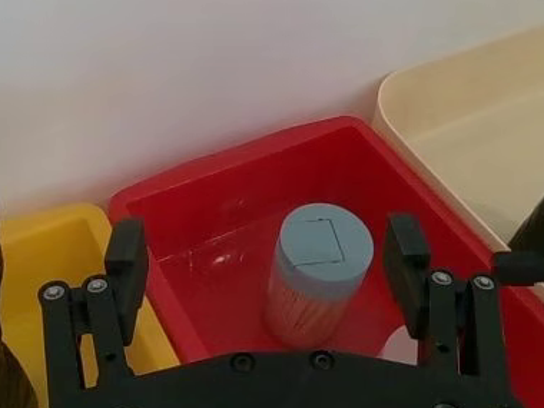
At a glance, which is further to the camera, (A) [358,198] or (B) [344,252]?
(A) [358,198]

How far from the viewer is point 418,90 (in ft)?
1.438

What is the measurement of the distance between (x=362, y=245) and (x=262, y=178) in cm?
10.0

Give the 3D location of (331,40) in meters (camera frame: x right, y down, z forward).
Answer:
(0.038, -0.104, 0.354)

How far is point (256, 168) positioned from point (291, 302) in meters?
0.095

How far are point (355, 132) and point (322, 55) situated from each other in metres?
0.058

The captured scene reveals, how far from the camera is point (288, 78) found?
358 mm

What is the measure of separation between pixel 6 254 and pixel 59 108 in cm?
8.1

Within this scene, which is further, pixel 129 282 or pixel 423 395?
pixel 129 282

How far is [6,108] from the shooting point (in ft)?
0.863

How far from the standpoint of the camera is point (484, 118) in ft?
1.666

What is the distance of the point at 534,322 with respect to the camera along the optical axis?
29.5 centimetres

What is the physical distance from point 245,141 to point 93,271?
0.422 feet

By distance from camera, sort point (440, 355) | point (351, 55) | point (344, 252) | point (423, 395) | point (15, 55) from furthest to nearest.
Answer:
point (351, 55) → point (344, 252) → point (15, 55) → point (440, 355) → point (423, 395)

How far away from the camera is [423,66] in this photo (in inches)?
16.78

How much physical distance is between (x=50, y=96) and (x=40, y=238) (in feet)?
0.250

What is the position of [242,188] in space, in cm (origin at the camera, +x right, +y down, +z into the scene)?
(-1.9, -1.1, 36.6)

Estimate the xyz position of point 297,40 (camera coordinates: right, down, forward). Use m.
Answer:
(0.015, -0.099, 0.337)

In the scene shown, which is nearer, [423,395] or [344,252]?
[423,395]

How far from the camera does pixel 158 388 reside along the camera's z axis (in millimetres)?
109

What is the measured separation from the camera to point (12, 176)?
29.5cm

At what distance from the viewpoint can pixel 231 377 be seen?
11.0cm

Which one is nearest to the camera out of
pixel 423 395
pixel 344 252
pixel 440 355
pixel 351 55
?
pixel 423 395
